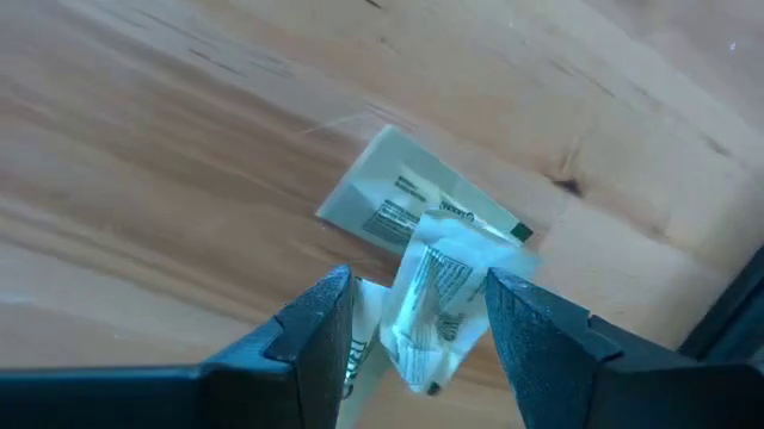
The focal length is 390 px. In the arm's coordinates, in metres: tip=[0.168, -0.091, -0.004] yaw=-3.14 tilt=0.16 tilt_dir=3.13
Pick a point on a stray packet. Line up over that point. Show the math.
Stray packet: pixel (399, 184)
Where the gripper would land: (425, 282)
Error right in the image ≈ -0.006 m
Error up in the image ≈ 0.026 m
Image right, in the arm's axes = (cos(yaw), sin(yaw)) = (cos(-3.14), sin(-3.14)) = (-1.000, -0.002)
Image up, in the arm's axes = (-sin(yaw), cos(yaw)) = (0.002, -1.000)
Move = error right × image right + error up × image up = -0.006 × (-1.000, -0.002) + 0.026 × (0.002, -1.000) = (0.006, -0.026) m
Target = tip + move = (0.168, -0.091) + (0.006, -0.026) = (0.174, -0.117) m
Distance to move = √(0.006² + (-0.026)²) = 0.027 m
Lined up before moving (within 0.02 m)? 0.027 ≥ 0.02, so no
